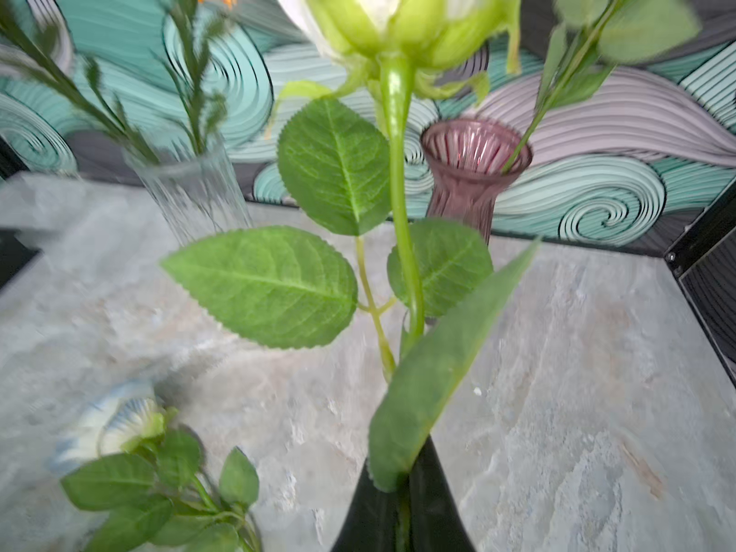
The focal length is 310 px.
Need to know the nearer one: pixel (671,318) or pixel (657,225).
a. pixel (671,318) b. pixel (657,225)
a
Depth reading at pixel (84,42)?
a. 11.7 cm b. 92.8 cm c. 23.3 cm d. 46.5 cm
d
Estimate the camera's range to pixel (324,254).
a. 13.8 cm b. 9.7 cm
b
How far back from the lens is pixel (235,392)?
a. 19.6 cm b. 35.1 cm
b
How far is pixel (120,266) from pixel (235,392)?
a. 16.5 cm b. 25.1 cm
b
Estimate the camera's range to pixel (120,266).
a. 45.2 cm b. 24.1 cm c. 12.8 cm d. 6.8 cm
a
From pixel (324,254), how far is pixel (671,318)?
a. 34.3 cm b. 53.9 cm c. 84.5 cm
b
